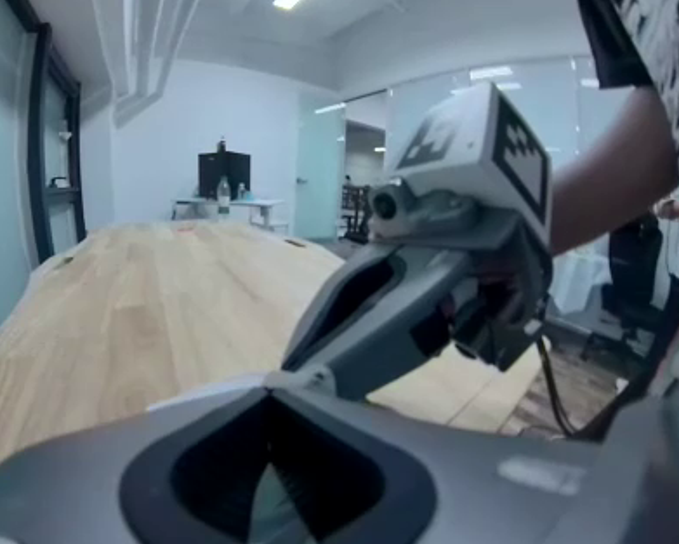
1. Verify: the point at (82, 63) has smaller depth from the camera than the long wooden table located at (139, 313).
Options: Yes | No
No
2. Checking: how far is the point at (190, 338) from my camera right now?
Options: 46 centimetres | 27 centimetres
27 centimetres
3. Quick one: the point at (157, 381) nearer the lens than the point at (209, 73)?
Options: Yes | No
Yes
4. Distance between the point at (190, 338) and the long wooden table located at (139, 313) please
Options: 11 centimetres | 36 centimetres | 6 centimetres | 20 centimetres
11 centimetres
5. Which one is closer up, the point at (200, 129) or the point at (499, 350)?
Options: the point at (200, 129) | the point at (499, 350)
the point at (499, 350)
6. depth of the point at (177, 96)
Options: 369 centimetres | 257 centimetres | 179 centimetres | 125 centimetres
257 centimetres
